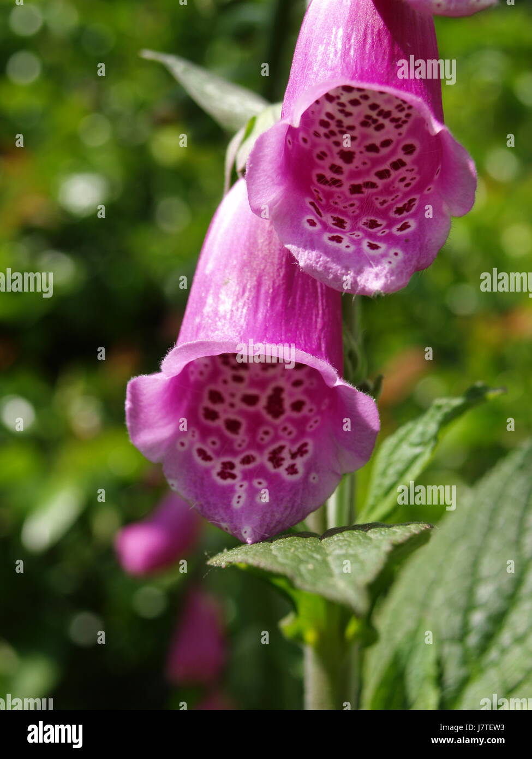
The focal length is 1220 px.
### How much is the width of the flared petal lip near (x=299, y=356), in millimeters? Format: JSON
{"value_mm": 29}

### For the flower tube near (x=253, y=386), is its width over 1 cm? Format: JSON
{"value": true}

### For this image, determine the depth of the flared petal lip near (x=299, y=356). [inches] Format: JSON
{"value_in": 5.7}

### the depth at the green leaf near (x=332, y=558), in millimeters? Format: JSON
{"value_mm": 129}

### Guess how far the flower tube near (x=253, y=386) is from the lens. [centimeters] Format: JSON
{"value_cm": 16.2}

